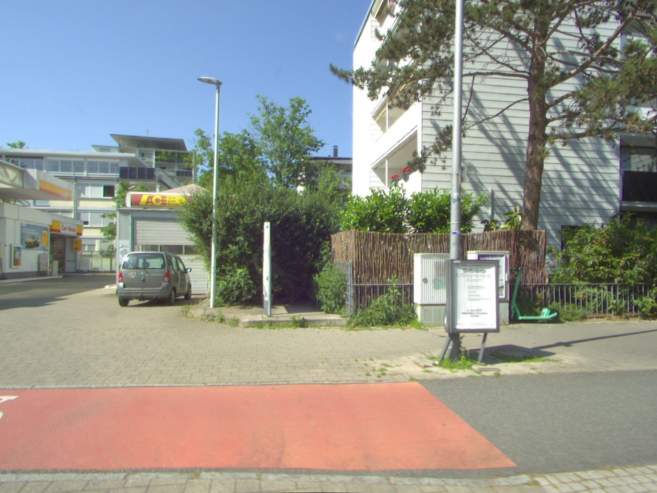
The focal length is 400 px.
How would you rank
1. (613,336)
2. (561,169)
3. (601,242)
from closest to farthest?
(613,336), (601,242), (561,169)

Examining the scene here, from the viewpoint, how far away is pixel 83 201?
132ft

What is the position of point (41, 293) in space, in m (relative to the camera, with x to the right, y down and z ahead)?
(-11.10, 1.77, 15.19)

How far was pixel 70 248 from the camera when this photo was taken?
32161 millimetres

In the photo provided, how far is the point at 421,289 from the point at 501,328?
108 inches

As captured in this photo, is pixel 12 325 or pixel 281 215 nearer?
pixel 12 325

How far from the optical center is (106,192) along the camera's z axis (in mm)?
45310

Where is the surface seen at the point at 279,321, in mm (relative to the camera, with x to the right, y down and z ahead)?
(-974, 1401, 7824)

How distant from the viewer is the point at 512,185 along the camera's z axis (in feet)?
49.8

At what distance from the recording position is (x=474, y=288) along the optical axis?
5.37 meters

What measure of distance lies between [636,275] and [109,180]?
142ft

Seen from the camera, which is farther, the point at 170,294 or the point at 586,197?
the point at 586,197

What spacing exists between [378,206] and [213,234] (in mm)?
4061

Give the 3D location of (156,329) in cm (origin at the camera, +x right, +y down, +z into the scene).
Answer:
(-322, 149, 738)

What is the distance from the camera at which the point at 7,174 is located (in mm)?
21567

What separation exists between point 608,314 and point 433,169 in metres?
7.26

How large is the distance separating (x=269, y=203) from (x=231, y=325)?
138 inches

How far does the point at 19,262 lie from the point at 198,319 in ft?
71.3

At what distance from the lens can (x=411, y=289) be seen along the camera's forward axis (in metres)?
8.48

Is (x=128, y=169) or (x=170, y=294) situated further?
(x=128, y=169)

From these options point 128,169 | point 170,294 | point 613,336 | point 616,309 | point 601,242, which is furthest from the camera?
point 128,169

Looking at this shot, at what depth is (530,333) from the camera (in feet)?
24.5

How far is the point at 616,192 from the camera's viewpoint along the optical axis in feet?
52.0
